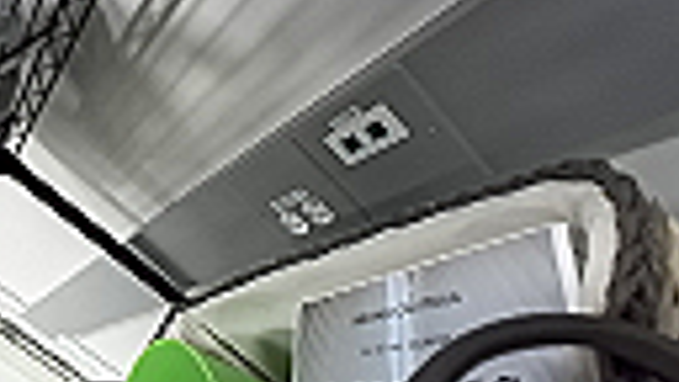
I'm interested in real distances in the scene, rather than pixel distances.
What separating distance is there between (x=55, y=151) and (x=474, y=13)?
64.8cm

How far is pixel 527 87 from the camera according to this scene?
0.292 meters

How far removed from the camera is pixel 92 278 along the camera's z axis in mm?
905

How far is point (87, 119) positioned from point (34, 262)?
0.630 meters

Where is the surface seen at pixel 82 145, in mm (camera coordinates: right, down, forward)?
(-366, -64, 633)

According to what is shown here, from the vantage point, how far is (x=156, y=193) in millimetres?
643

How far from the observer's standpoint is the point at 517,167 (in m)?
0.334

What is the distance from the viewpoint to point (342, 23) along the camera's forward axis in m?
0.360

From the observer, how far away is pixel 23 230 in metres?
0.909

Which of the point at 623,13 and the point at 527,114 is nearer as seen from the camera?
the point at 623,13

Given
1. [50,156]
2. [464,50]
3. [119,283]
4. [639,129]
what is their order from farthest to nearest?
[119,283] > [50,156] > [639,129] > [464,50]

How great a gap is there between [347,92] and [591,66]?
0.154m

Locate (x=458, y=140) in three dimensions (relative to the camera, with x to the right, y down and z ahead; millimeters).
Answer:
(84, -36, 336)

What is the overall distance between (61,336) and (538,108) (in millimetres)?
1559

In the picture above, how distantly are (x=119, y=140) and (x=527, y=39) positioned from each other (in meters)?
0.508

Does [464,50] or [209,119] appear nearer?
[464,50]

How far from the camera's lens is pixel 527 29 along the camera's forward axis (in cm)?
26.8

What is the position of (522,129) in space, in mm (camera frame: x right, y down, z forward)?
(119, -40, 313)

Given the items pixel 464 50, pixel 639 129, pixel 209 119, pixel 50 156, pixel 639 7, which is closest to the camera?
pixel 639 7

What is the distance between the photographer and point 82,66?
1.705 ft

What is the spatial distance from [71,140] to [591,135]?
63.5cm

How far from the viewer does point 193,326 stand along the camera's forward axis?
383 mm

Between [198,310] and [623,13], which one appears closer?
[623,13]
